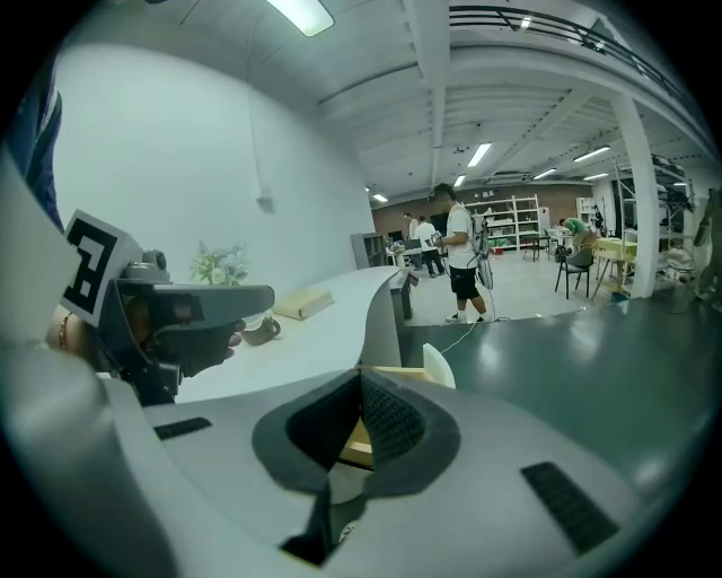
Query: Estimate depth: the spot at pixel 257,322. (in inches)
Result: About 15.6 in.
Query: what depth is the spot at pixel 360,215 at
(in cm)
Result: About 204.8 cm.
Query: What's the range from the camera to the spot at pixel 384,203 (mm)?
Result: About 4788 mm.
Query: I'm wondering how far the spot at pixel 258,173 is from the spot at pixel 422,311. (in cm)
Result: About 239.1 cm.
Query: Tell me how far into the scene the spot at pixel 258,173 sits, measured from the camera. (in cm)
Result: About 74.4 cm.
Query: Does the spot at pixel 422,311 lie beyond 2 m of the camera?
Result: Yep.
